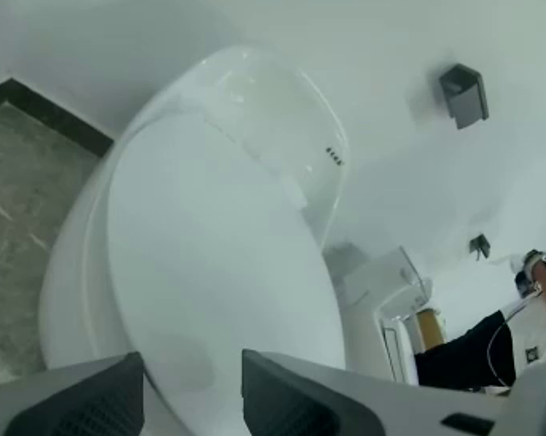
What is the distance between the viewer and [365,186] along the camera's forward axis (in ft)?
3.256

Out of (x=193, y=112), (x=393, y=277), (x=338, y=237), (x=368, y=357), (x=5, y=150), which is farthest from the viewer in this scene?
(x=338, y=237)

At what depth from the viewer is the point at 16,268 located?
0.314 meters

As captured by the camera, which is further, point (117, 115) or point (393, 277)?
point (393, 277)

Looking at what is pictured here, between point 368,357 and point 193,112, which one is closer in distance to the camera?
point 193,112

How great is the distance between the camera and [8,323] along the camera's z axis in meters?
0.252

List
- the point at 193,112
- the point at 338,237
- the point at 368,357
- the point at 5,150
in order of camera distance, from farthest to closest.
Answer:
the point at 338,237
the point at 368,357
the point at 5,150
the point at 193,112

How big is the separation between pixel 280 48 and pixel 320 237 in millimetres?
503

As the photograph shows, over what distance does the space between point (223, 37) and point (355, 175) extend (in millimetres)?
654

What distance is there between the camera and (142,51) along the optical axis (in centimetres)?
51.7

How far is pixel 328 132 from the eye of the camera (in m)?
0.493

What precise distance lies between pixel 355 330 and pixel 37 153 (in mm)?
1324

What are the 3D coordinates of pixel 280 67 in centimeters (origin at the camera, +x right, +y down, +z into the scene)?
(2.7, -26.6, 41.0)

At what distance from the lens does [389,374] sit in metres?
0.814

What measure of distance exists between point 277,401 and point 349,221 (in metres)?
1.106

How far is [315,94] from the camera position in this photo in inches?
17.84

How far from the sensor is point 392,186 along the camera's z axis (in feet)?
3.329

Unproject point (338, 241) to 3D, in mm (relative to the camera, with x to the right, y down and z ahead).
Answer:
(314, 107, 1204)

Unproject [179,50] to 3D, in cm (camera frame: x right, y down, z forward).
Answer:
(-21.7, -45.6, 54.4)

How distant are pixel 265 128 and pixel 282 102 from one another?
5.7 cm

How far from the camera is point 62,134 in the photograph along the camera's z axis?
0.583 metres

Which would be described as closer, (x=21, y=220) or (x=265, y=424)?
(x=265, y=424)

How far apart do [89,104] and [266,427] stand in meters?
0.850
